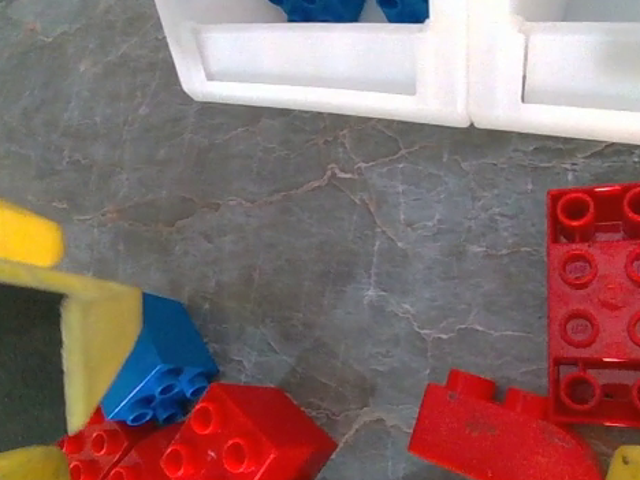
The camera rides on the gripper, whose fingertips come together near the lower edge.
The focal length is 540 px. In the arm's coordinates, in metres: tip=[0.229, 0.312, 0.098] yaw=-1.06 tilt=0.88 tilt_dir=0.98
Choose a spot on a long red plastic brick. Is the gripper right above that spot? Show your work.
Long red plastic brick: at (617, 307)
Going straight down, the gripper lands at: (431, 462)
Gap right in the image ~ 0.047 m
Gap up in the image ~ 0.038 m
Image right, in the arm's axes = (cos(yaw), sin(yaw)) = (cos(-1.06), sin(-1.06)) = (0.489, -0.872)
Image up, in the arm's axes = (-sin(yaw), cos(yaw)) = (0.872, 0.489)
Move = gap right * image right + gap up * image up = 0.047 * (0.489, -0.872) + 0.038 * (0.872, 0.489) = (0.056, -0.022) m
Target = tip + move = (0.229, 0.312) + (0.056, -0.022) = (0.285, 0.290) m
Distance to move = sqrt(0.056**2 + (-0.022)**2) = 0.060 m
Lined up (within 0.02 m)? 0.060 >= 0.02, so no
